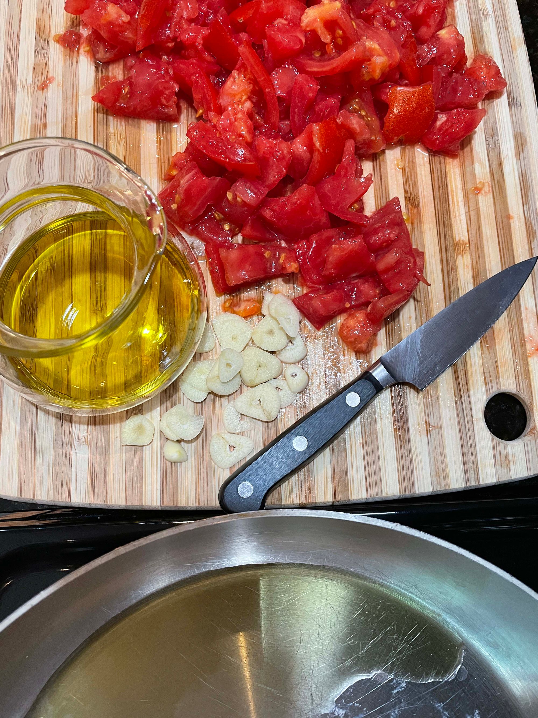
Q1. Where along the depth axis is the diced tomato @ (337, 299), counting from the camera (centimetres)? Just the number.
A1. 39.5

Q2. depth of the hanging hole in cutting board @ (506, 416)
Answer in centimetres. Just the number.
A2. 41.7

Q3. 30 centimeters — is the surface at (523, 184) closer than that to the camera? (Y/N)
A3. N

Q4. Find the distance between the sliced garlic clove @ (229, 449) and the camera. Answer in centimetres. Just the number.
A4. 39.6

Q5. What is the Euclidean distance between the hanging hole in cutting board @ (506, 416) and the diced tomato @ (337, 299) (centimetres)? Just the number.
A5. 10.6

